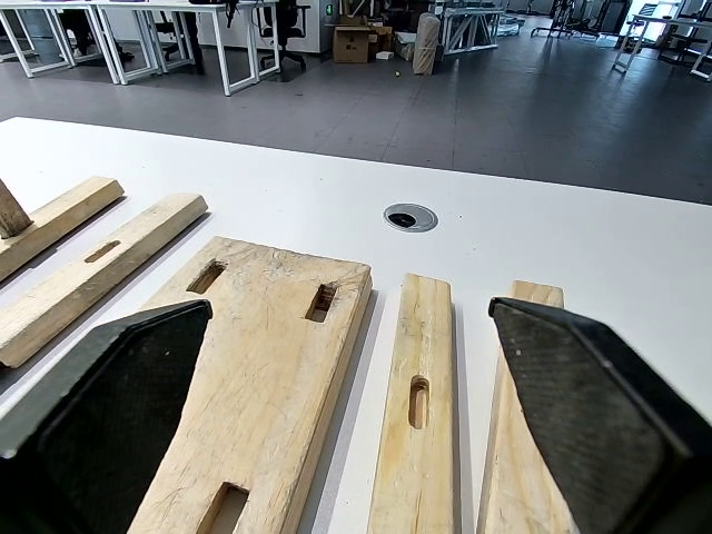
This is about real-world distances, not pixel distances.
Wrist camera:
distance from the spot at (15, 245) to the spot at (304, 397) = 0.283 meters
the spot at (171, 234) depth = 0.315 meters
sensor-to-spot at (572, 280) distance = 0.290 meters
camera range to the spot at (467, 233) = 0.338 meters
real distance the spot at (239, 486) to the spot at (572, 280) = 0.291 meters
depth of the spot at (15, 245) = 0.272 meters
